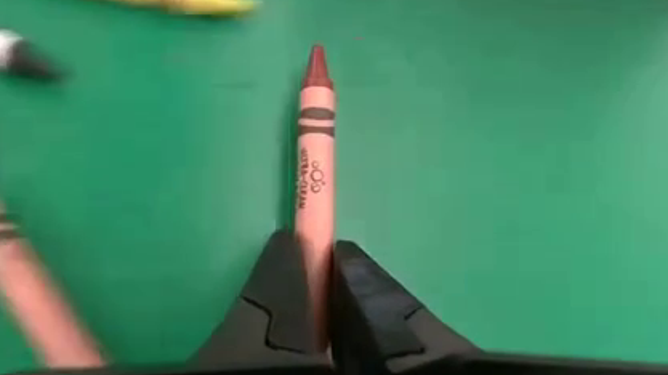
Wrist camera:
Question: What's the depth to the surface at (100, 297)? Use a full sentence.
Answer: Along the camera's viewing axis, the surface at (100, 297) is 11.0 centimeters out.

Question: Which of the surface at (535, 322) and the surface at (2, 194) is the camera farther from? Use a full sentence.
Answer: Depth comparison of the surface at (535, 322) and the surface at (2, 194): the farther is the surface at (535, 322).

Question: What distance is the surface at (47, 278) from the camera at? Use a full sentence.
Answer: The distance from the camera to the surface at (47, 278) is 10.8 centimeters.

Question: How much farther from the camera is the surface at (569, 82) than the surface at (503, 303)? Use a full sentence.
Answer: Relative to the surface at (503, 303), the surface at (569, 82) is further back by 2.9 centimeters.

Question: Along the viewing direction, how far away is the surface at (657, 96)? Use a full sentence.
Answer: The scene depth at the surface at (657, 96) is 17.4 centimeters.

